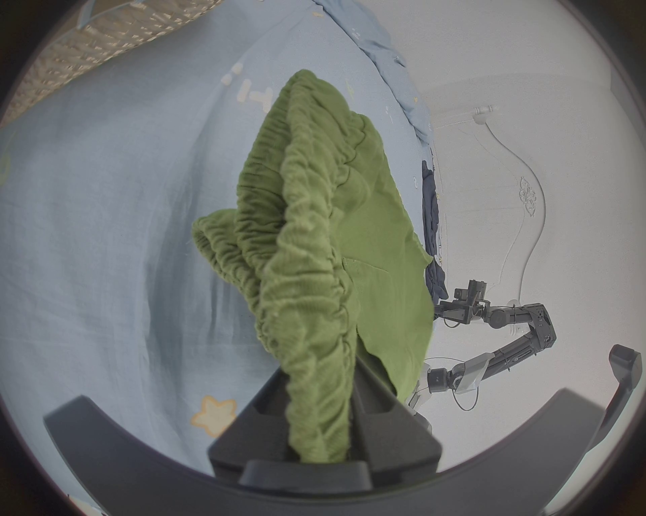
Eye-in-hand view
In terms of distance to the camera, between point x=467, y=204 and point x=229, y=168 the larger belongs to point x=467, y=204.
Looking through the camera, point x=214, y=316 is about 9.3 centimeters away.
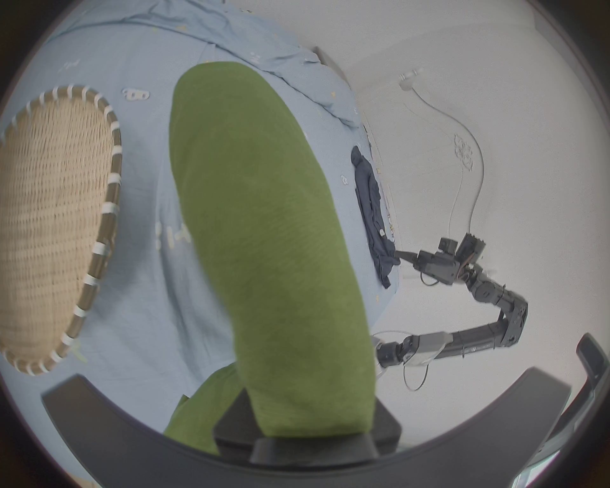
In terms of distance to the camera, between point x=387, y=296 and point x=424, y=243 the larger belongs to point x=424, y=243.
Looking through the camera, point x=450, y=206 is about 72.3 centimeters away.
